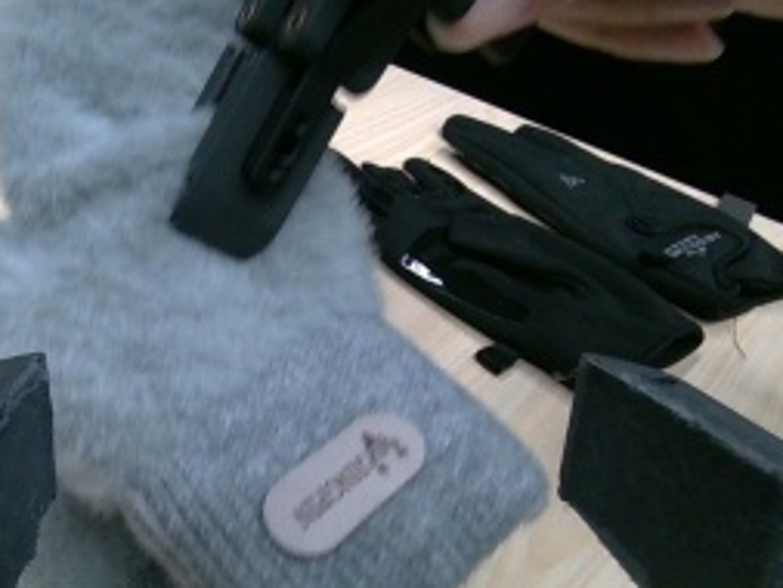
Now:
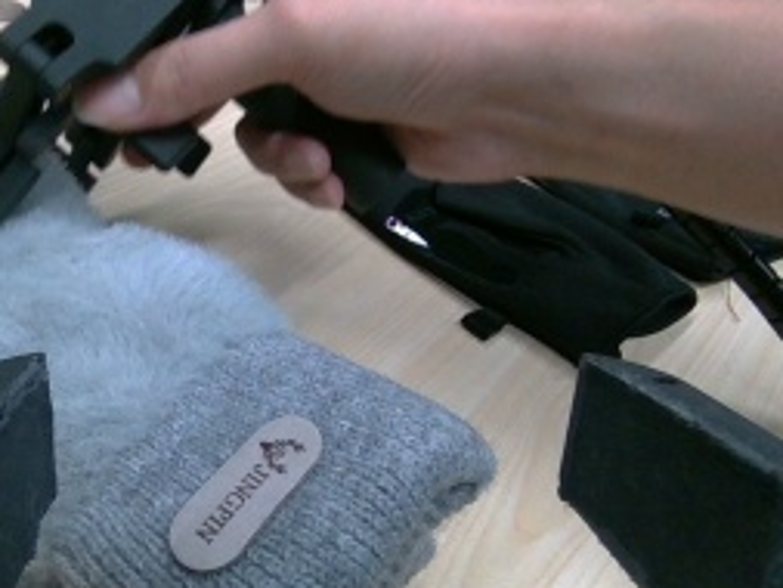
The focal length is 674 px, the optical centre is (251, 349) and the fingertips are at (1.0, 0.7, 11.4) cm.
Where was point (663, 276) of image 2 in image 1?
[671, 314]
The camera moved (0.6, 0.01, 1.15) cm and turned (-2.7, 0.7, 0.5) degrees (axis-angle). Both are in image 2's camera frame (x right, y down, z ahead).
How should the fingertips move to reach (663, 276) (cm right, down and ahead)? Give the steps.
Match in image 1: (671, 314)
Lens distortion: small
Without the rotation = (671, 314) rotated by (2.7, -0.7, -0.5) degrees = (661, 279)
Shift in y = 279 - 276 = 3 px, too small to triangulate
Depth ~ 28.9 cm
Right of the camera ~ 17.9 cm
Down from the camera ~ -3.2 cm
Offset = (right, down, depth) - fingertips = (17.9, -3.2, 28.9) - (1.0, 0.7, 11.4) = (16.9, -3.9, 17.5) cm
Between the fingers? no
